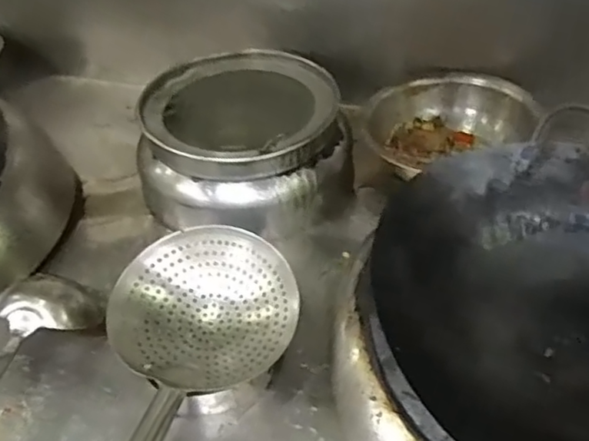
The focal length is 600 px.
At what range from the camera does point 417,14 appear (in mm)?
1333

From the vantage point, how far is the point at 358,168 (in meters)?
1.12

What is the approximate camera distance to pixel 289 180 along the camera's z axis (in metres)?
0.93

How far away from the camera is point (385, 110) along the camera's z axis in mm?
1098

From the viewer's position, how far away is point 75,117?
1405 millimetres

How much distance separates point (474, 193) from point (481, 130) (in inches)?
13.91

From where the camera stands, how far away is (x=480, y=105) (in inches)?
42.10

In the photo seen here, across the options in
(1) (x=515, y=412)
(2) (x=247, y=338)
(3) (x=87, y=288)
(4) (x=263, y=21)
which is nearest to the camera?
(1) (x=515, y=412)

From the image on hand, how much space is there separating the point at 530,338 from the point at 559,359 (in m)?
0.04

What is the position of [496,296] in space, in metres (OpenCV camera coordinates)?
(0.244, 0.092, 0.730)

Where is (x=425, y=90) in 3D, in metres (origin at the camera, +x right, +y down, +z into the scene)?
(0.238, -0.236, 1.093)

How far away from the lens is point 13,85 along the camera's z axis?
52.30 inches

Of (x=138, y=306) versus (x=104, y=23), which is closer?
(x=138, y=306)

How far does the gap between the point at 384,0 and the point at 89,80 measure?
683 millimetres

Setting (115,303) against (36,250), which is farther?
(36,250)

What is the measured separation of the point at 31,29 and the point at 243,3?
1.495ft

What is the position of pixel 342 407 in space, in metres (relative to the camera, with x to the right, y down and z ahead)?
(0.056, 0.218, 0.701)

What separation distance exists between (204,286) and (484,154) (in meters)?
0.41

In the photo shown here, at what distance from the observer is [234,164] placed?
35.63 inches

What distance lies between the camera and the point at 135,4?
129.3 centimetres

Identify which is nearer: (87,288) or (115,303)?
(115,303)

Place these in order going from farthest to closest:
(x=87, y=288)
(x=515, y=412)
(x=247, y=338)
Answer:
(x=87, y=288) > (x=247, y=338) > (x=515, y=412)

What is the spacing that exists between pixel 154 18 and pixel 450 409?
1042 millimetres
